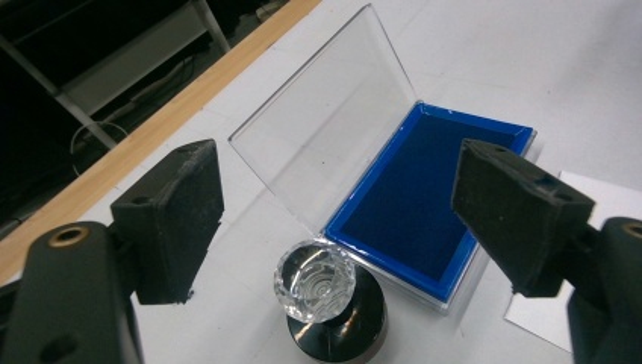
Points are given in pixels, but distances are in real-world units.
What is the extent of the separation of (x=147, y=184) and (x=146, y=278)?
2.2cm

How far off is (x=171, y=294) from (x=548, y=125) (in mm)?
261

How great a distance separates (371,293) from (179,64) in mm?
1790

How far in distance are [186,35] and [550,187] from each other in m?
1.86

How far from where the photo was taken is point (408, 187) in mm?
216

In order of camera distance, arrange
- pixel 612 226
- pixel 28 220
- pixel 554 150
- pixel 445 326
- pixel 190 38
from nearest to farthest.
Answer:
pixel 612 226 < pixel 445 326 < pixel 554 150 < pixel 28 220 < pixel 190 38

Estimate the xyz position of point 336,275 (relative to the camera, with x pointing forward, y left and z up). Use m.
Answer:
(0.132, -0.007, -0.038)

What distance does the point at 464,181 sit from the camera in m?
0.10

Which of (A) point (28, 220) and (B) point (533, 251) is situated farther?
(A) point (28, 220)

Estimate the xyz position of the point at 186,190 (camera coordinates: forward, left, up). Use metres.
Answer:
(0.082, 0.033, -0.002)

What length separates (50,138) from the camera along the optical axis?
1344 mm

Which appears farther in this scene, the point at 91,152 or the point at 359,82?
the point at 91,152

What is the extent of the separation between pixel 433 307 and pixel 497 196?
0.11 meters

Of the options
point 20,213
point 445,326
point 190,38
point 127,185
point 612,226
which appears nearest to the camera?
point 612,226

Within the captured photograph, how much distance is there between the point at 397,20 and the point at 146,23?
4.965ft

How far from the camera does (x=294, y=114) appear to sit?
7.80 inches

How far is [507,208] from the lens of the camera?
0.08m

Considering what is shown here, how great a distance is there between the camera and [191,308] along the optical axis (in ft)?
0.72

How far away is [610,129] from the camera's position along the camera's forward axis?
8.55 inches

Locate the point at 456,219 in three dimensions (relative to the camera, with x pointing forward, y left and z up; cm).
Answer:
(19.3, -8.1, -2.2)

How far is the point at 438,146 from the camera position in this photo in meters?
0.23

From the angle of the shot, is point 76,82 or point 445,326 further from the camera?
point 76,82

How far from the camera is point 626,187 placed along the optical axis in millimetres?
192
